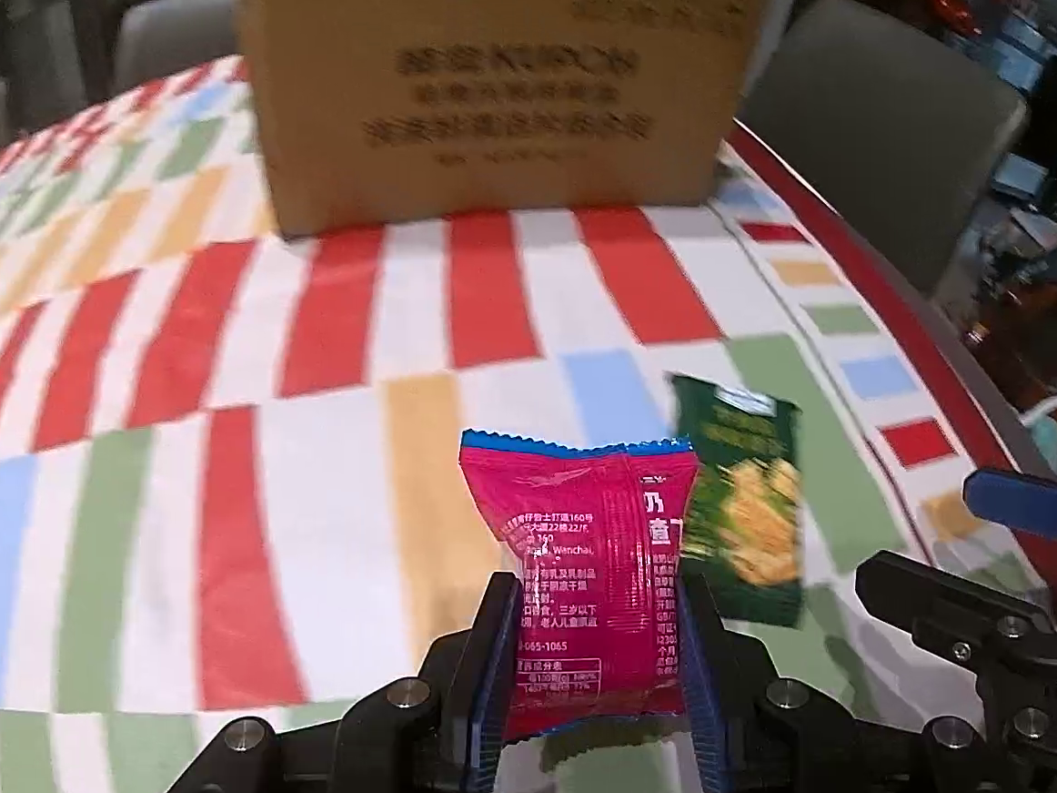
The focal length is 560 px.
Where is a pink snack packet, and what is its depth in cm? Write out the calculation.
Position in the image: (590, 521)
Endpoints: (565, 724), (579, 449)
Size in the image = √((579 − 565)² + (724 − 449)²) = 275 px
True size ≈ 6.2 cm
Depth = focal length × true size / size in the image = 560 × 6.2 / 275 = 12.6 cm
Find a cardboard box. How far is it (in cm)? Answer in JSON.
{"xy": [444, 65], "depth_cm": 18.4}
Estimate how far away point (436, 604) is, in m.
0.153
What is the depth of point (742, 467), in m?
0.182
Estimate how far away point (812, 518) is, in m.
0.188
